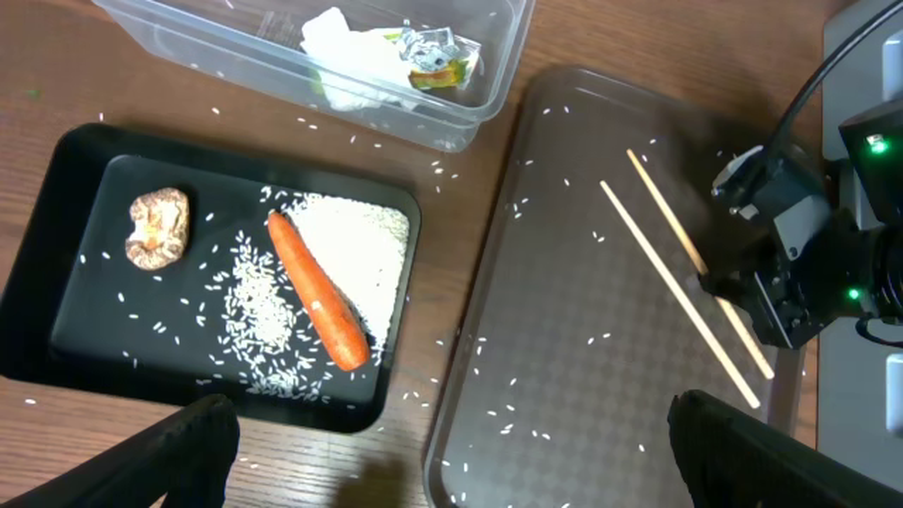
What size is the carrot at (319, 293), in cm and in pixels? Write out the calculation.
Physical span ~ 13.9 cm
Opposite edges: (276, 213), (358, 366)
Apparent span = sqrt((358 - 276)**2 + (366 - 213)**2) = 174 px
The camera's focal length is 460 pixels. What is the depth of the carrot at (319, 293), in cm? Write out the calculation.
Depth = focal length * physical span / apparent span = 460 * 13.9 / 174 = 36.7 cm
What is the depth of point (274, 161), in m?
0.363
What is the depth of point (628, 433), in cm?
38.4
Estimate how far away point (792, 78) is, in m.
0.464
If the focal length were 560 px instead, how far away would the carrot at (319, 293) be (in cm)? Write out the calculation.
Depth = focal length * physical span / apparent span = 560 * 13.9 / 174 = 44.7 cm
